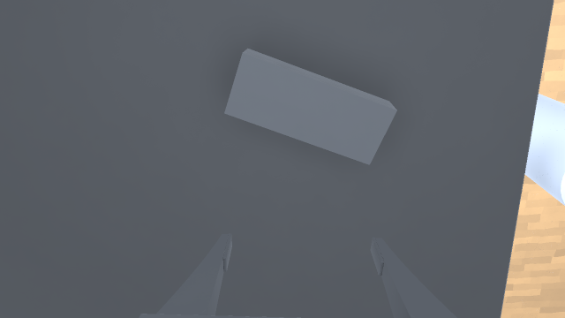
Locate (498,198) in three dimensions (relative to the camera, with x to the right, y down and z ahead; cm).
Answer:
(22.4, 4.1, 37.4)

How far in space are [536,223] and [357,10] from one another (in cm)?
138.8

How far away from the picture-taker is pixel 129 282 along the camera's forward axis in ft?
1.472

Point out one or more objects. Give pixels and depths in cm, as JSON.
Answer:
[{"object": "block", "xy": [309, 107], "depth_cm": 31.4}]

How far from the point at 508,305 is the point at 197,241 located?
5.153ft

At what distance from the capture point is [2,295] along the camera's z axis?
470 millimetres

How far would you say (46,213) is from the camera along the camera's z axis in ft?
1.357

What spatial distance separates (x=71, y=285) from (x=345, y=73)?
423 mm

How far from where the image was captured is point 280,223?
1.317 ft

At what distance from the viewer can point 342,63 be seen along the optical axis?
1.075ft

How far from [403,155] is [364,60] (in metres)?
0.104

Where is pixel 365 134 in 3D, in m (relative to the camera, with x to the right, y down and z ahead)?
(0.074, -0.022, 0.321)

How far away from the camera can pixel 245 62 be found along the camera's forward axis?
0.301 m

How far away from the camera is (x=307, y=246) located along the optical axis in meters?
0.412

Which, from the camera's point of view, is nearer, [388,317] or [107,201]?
[107,201]

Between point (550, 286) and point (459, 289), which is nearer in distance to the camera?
point (459, 289)

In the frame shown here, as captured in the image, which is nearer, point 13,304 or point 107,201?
point 107,201

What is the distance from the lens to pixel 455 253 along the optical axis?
0.404m
